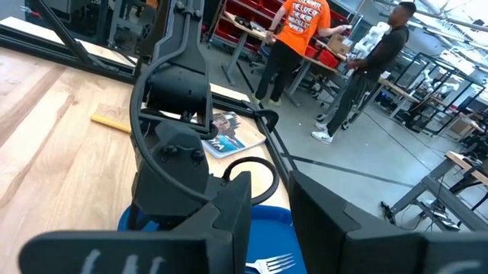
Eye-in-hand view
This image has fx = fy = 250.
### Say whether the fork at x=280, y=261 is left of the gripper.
no

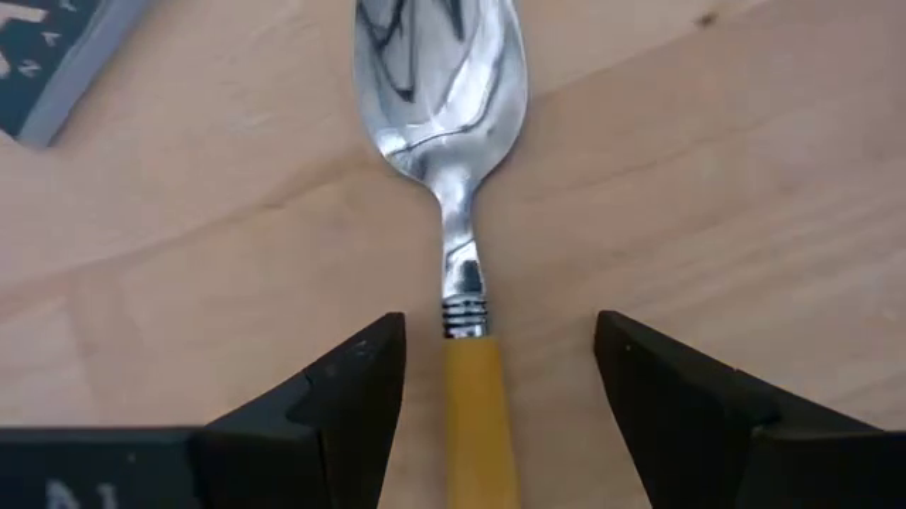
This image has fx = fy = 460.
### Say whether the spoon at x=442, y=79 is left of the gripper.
yes

